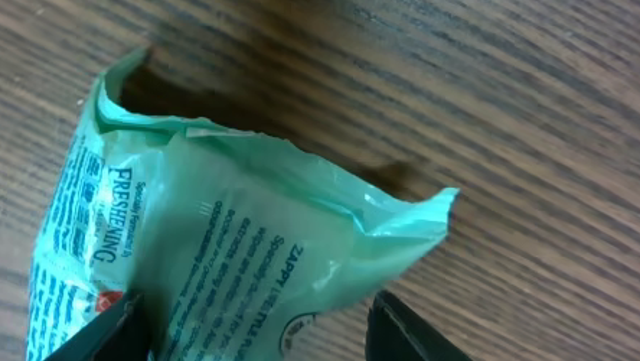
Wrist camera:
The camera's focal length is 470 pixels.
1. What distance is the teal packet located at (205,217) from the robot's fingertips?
1.0 inches
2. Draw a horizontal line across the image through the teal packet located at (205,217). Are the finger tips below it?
yes
